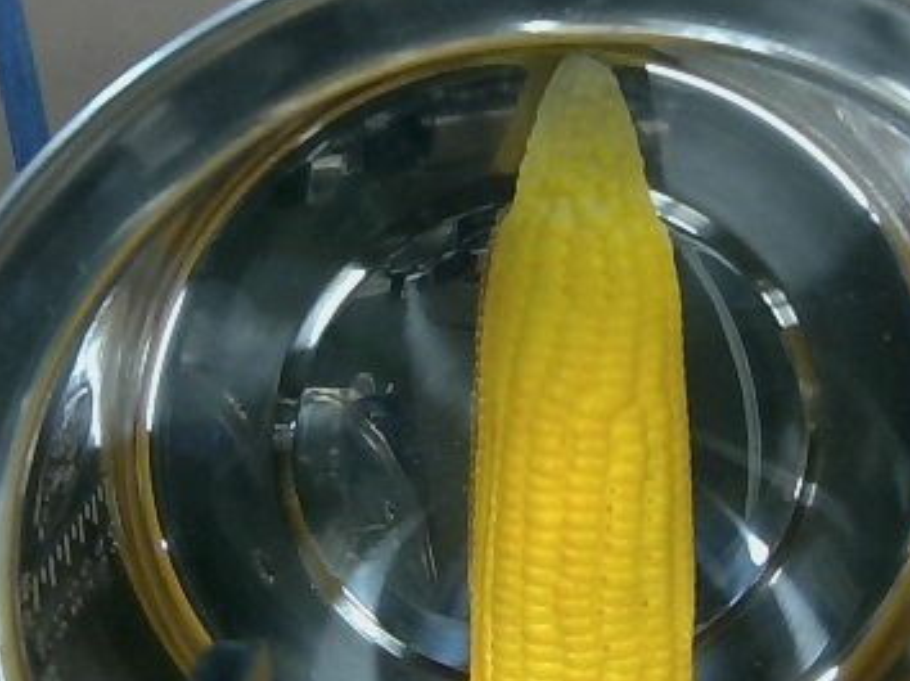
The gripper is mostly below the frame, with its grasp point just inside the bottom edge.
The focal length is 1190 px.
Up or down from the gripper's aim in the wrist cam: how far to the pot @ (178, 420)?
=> 0.8 centimetres up.
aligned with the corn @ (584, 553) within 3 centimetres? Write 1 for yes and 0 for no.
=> 1
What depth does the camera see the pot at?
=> Approx. 25.7 centimetres.
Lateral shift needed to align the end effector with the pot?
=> 8.9 centimetres left.
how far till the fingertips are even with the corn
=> Approx. 7.4 centimetres.
